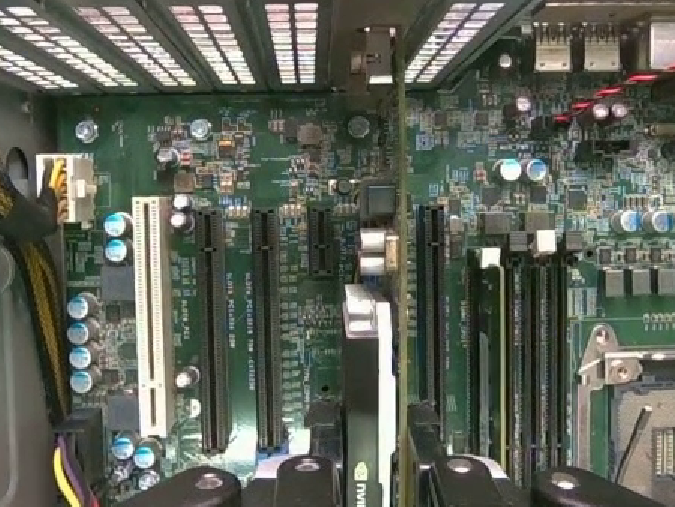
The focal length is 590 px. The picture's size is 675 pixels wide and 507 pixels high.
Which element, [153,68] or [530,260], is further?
[530,260]

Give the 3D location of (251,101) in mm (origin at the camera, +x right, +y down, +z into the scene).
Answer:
(-32, -57, 219)

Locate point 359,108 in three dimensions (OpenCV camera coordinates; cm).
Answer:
(0.8, -5.3, 21.2)

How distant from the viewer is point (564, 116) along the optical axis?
206 millimetres

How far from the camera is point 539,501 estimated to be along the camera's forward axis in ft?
0.331

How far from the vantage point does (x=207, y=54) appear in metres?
0.165

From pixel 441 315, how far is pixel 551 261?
4.6 centimetres

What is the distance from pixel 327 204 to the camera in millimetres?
223

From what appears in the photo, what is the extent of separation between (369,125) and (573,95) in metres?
0.079

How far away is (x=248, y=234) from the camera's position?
0.730 feet

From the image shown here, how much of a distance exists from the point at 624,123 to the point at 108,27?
0.609 feet

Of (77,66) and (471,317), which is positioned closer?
(77,66)

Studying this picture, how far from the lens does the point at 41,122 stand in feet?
0.705

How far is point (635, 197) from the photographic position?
0.746ft

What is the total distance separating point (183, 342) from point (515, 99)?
0.502 ft

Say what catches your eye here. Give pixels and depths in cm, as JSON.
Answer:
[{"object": "motherboard", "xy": [237, 173], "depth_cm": 22.1}]

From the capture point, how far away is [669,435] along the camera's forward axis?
0.234m

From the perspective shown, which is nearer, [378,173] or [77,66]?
[77,66]
